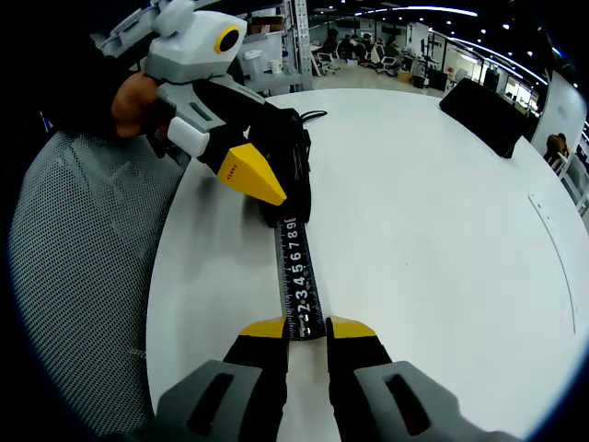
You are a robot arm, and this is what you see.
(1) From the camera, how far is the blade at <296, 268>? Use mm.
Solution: 134 mm.
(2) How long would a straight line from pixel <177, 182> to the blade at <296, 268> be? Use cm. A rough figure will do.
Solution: 24 cm.
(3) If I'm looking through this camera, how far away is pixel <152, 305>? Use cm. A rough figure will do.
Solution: 14 cm.
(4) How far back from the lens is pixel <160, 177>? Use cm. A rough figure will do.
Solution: 22 cm.
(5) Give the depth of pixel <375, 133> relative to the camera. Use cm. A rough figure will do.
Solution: 27 cm.
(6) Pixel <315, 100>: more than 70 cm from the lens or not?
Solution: No.
